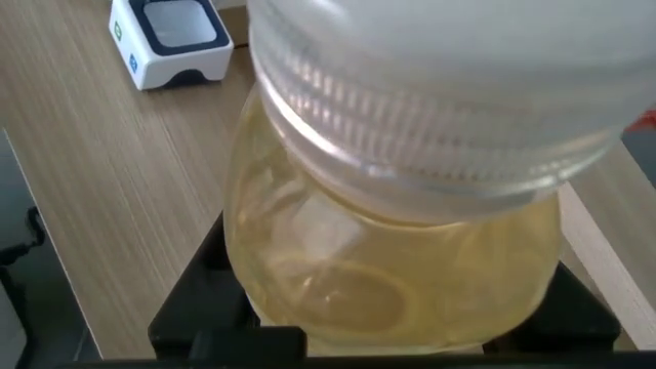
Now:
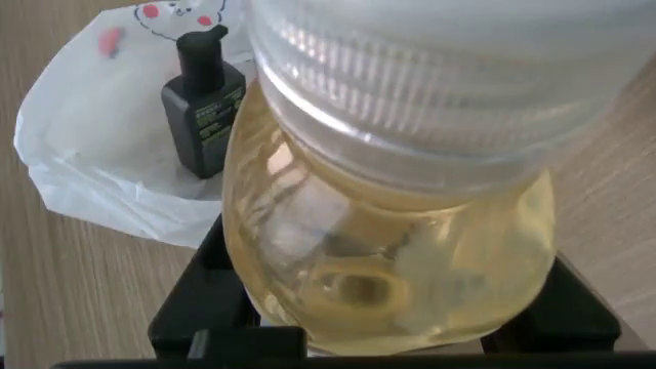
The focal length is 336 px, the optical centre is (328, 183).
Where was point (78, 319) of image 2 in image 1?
[30, 34]
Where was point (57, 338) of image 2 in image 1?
[16, 40]
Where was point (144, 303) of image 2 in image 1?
[80, 39]
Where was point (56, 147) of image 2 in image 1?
out of view
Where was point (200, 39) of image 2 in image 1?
out of view
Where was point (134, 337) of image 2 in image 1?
[75, 55]
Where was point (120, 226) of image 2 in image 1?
out of view
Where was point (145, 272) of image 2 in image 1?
[78, 22]
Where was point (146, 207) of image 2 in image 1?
out of view
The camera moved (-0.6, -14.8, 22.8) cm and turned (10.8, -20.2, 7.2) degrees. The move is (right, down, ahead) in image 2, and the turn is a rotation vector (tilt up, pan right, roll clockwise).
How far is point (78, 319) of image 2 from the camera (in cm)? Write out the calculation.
In image 1: (30, 34)
Lens distortion: small
Without the rotation = (30, 34) rotated by (-10.8, 20.2, -7.2) degrees = (196, 149)
Disparity in y = 149 - 319 = -170 px
Pixels from centre = 149 - 183 = -34 px
Depth = (focal length * move down - pixels from centre * move ahead) / disparity = (336 * (-14.8) - (-34) * 22.8) / (-170) = (-4972.8 - (-775.2)) / (-170) = -4197.6 / (-170) = 24.7 cm
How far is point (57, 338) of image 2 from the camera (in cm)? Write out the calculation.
In image 1: (16, 40)
Lens distortion: small
Without the rotation = (16, 40) rotated by (-10.8, 20.2, -7.2) degrees = (188, 155)
Disparity in y = 155 - 338 = -183 px
Pixels from centre = 155 - 183 = -28 px
Depth = (focal length * move down - pixels from centre * move ahead) / disparity = (336 * (-14.8) - (-28) * 22.8) / (-183) = (-4972.8 - (-638.4)) / (-183) = -4334.4 / (-183) = 23.7 cm
